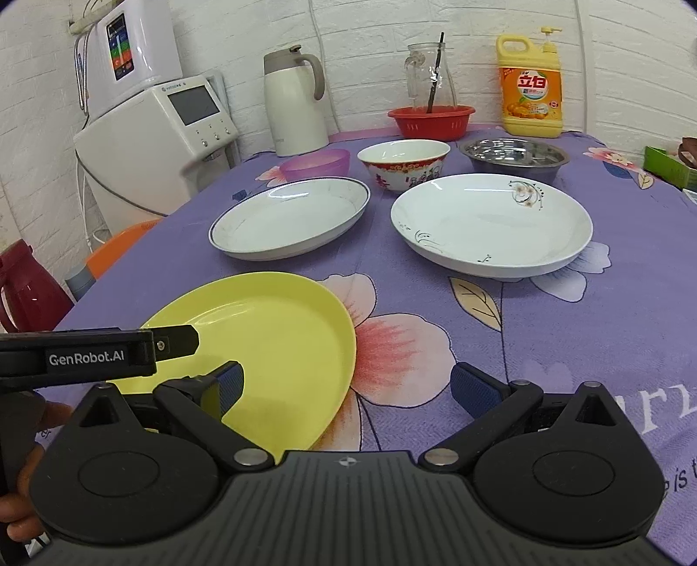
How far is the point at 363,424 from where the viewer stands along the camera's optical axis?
153 mm

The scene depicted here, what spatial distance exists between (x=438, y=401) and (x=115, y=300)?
351 mm

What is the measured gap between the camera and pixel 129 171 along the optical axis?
66.9 centimetres

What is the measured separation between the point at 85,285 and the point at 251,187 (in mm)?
357

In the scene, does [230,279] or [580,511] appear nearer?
[580,511]

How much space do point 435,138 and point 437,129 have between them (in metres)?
0.022

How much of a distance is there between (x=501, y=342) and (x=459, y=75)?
2.329 feet

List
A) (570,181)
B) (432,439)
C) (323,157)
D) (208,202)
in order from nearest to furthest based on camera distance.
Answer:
1. (432,439)
2. (570,181)
3. (323,157)
4. (208,202)

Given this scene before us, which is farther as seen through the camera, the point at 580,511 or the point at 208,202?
the point at 208,202

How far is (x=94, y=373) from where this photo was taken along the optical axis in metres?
0.093

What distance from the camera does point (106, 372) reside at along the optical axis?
0.098 m

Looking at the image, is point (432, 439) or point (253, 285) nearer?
point (432, 439)

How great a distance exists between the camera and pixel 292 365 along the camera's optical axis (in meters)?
0.192

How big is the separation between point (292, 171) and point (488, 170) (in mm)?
242

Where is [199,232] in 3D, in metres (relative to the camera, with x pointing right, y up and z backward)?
(-0.203, 0.068, -0.403)

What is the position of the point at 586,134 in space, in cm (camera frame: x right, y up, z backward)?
(55.2, 34.7, -54.7)

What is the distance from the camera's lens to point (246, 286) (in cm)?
25.1

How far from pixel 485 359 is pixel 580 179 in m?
0.356

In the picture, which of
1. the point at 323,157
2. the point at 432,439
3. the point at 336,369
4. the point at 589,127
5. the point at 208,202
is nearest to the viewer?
the point at 432,439

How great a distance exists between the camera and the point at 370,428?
15.1cm

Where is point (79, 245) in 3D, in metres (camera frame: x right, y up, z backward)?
(-0.855, 0.118, -0.758)

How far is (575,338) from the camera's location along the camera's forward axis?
0.164 metres

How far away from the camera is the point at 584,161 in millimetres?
403
